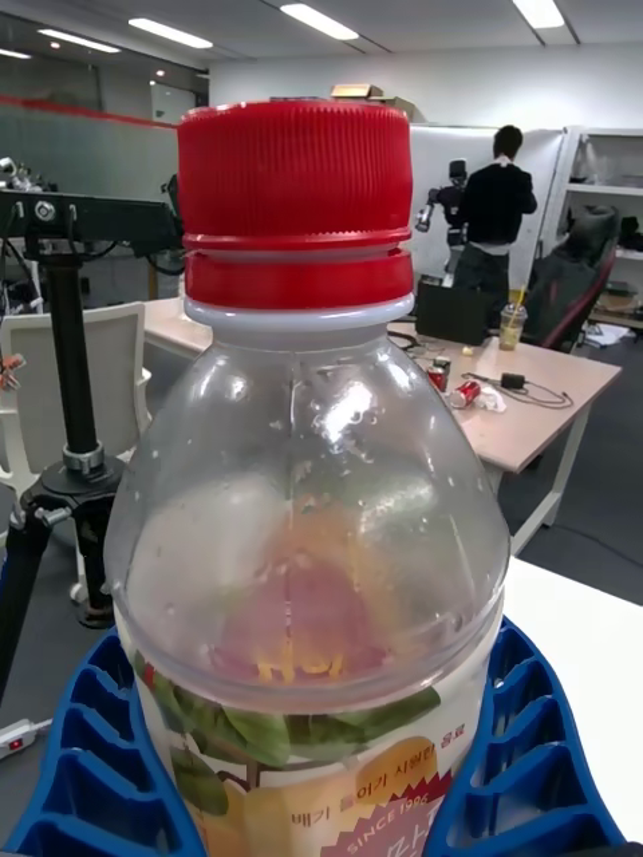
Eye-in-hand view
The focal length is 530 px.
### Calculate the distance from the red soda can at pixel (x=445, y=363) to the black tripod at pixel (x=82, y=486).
Somewhere around 115.1 cm.

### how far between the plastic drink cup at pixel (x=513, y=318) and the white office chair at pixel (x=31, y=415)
Just about 169.7 cm.

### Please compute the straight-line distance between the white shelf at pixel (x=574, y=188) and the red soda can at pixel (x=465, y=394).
Best guess: 515.7 cm.

